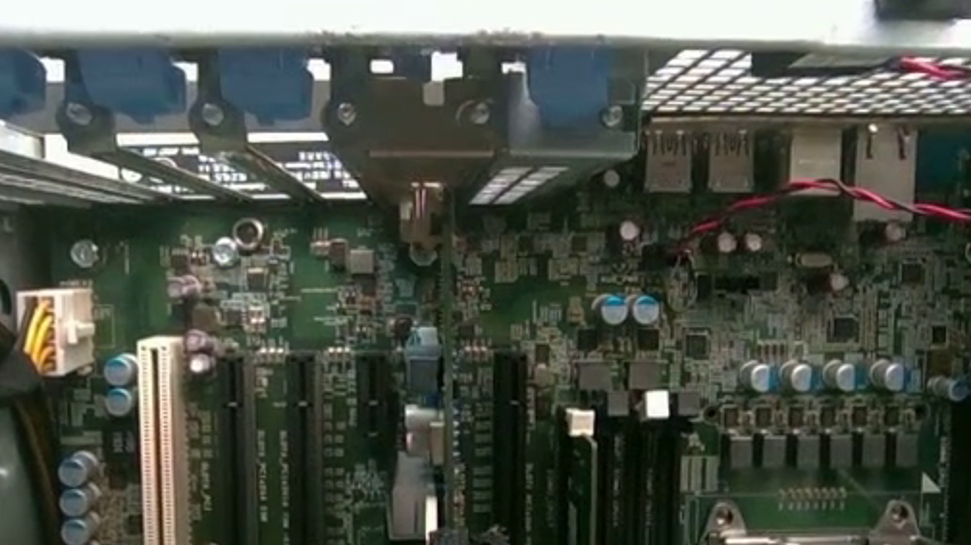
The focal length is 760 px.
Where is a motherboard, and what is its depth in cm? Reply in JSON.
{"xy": [671, 388], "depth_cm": 23.0}
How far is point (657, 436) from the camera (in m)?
0.225
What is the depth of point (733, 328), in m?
0.230
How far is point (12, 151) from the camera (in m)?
0.125
